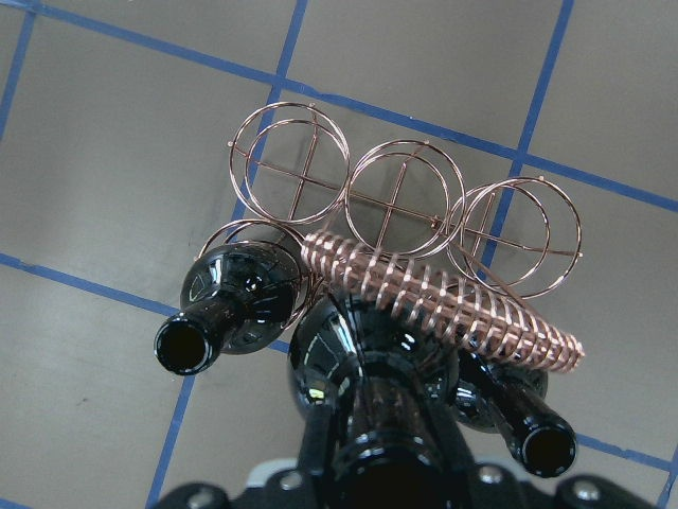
In this image, the depth of the spot at pixel [57, 255] is roughly forty-seven centimetres.
Along the camera's viewing axis, the spot at pixel [106, 444] is forty-eight centimetres out.
The distance from the camera to the spot at pixel [618, 354] is forty-seven centimetres.
The camera depth at the spot at pixel [171, 144] is forty-six centimetres.
The range from the camera to the spot at pixel [130, 179] is forty-seven centimetres.
The spot at pixel [659, 353] is at a depth of forty-seven centimetres.
The range from the camera to the spot at pixel [204, 384] is forty-eight centimetres.
